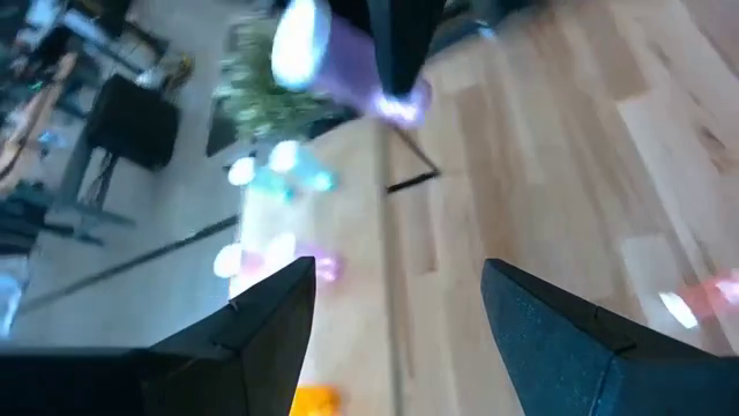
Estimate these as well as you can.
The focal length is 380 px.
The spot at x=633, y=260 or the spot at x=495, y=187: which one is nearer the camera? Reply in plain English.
The spot at x=633, y=260, I think.
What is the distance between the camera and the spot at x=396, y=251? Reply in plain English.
It's about 477 mm away.
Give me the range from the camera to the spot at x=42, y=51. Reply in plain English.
Close to 3328 mm.
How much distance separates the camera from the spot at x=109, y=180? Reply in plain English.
Maybe 3121 mm.
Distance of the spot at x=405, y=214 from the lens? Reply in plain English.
Close to 489 mm.
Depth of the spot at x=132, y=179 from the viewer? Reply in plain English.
Somewhere near 3432 mm.
